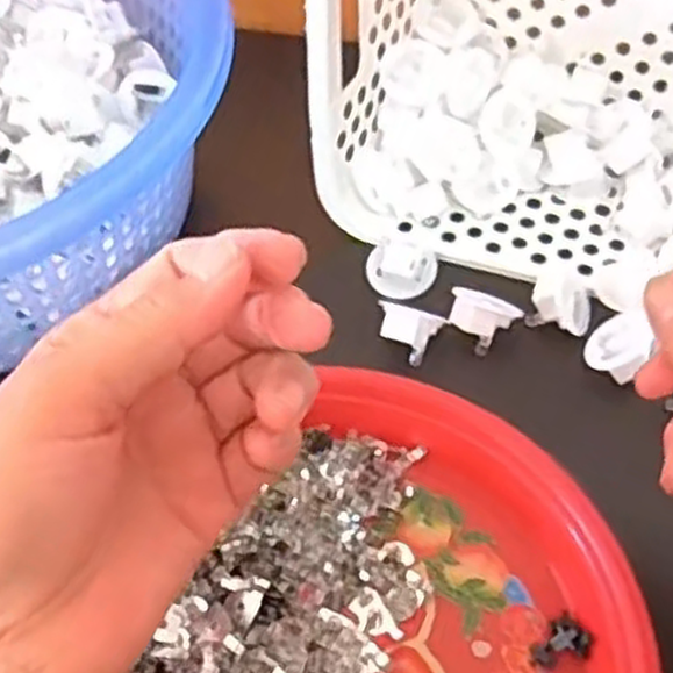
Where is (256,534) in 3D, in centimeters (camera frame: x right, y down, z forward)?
(-3.0, 7.5, 34.1)

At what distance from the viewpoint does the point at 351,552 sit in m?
0.35

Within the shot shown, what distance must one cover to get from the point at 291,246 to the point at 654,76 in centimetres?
30.4

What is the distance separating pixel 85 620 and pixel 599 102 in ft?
1.21

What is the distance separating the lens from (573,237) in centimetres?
44.6

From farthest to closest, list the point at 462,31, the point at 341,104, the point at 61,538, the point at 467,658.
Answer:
the point at 462,31
the point at 341,104
the point at 467,658
the point at 61,538

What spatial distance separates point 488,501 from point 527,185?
17.7cm

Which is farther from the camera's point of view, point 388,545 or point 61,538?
point 388,545

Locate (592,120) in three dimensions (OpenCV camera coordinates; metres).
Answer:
(0.130, -0.109, 0.464)

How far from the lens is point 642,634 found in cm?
30.0

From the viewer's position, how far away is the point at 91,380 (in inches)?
8.42

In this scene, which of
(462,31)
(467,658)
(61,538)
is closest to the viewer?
(61,538)

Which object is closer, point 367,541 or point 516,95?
point 367,541

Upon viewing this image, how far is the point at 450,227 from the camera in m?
0.45

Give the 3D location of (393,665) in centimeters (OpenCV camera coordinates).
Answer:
(2.1, 12.0, 32.3)

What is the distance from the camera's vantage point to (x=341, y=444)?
0.37 meters

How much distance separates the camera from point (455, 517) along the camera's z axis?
0.36 m

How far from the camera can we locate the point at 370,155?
457 millimetres

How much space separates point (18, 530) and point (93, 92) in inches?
11.36

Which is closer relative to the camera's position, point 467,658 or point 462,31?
point 467,658

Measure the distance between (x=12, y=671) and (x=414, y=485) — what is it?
0.629 ft

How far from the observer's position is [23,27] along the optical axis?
0.47 metres

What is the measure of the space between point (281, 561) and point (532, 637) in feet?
0.32
